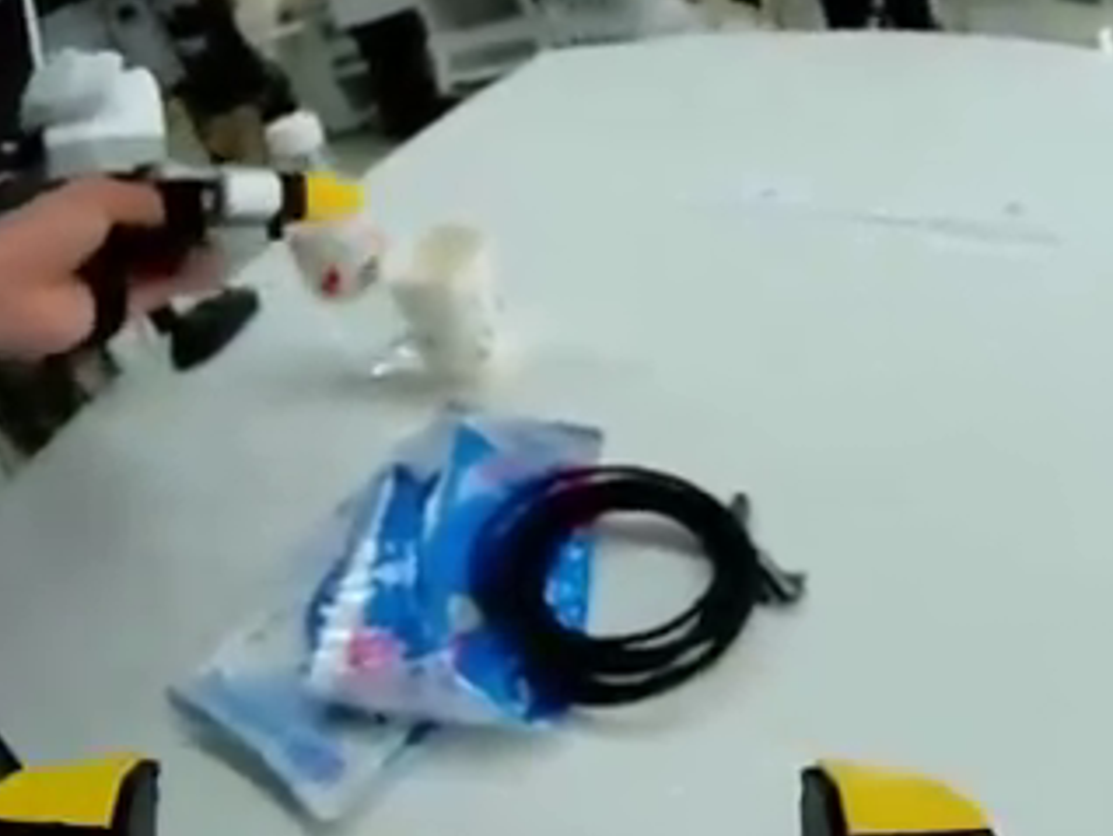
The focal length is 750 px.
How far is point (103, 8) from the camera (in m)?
4.144
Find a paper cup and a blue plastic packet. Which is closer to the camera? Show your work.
Paper cup: pixel (439, 285), depth ~ 40.1 cm
Blue plastic packet: pixel (369, 606), depth ~ 30.8 cm
Depths: 30.8 < 40.1
Closer to the camera: blue plastic packet
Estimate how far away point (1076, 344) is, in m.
0.303
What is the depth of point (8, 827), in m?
0.075
